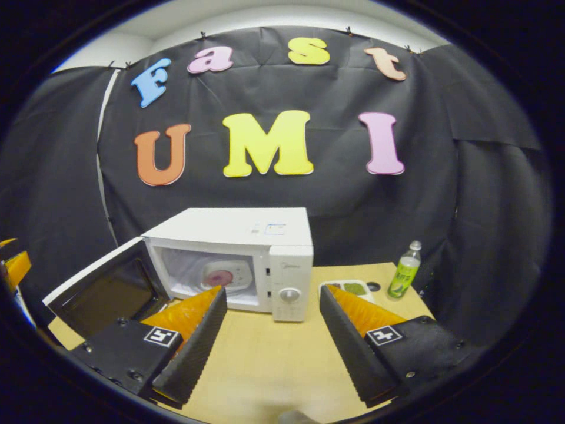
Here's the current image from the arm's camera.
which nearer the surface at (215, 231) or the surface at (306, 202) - The surface at (215, 231)
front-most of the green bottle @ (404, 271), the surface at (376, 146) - The green bottle @ (404, 271)
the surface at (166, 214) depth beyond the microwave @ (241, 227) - 294mm
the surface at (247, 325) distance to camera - 388mm
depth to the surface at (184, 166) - 714mm
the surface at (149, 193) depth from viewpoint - 748mm
